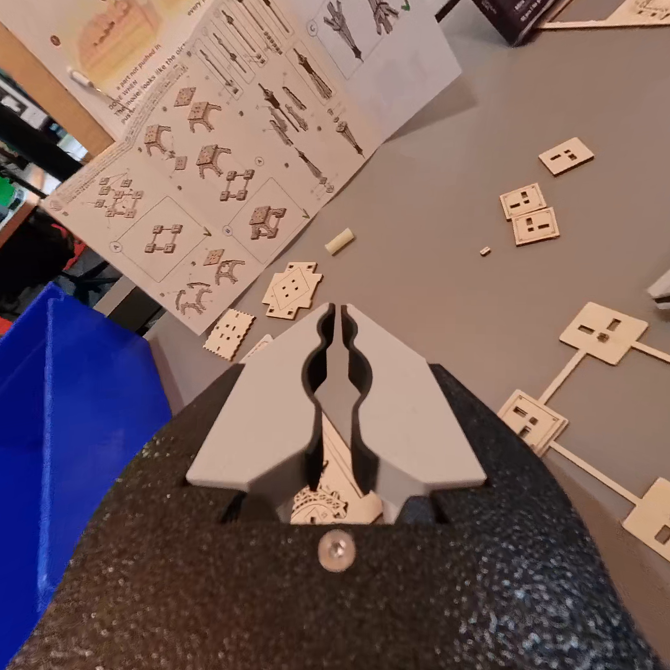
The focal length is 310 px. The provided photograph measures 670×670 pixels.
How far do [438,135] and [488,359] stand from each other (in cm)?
21.3

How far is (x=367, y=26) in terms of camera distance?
0.25 metres

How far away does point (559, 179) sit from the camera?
0.20 m

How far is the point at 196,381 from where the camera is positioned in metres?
0.29

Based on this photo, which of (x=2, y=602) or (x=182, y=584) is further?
(x=2, y=602)

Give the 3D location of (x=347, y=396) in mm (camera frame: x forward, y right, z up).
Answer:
(208, 8, -42)

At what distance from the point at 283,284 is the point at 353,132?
159 mm

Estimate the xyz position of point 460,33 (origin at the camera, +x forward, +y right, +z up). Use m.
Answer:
(0.320, 0.129, 0.309)

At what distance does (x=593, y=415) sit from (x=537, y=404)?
2.3cm

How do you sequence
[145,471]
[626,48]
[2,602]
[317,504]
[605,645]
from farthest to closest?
[2,602] > [626,48] > [317,504] > [145,471] > [605,645]

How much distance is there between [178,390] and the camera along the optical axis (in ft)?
0.99

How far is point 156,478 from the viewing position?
64 mm

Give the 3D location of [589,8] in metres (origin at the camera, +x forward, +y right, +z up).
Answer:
(0.246, 0.202, 0.258)

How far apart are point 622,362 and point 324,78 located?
0.31 meters

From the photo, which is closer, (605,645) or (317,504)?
(605,645)

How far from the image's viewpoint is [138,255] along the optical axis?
0.933 ft

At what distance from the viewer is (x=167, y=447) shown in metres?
0.07

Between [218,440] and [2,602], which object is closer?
[218,440]

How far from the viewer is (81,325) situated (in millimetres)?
280

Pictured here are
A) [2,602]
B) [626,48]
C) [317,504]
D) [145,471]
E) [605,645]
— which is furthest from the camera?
[2,602]

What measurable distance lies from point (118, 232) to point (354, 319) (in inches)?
10.58

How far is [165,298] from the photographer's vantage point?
294 mm

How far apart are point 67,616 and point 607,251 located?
0.24 metres
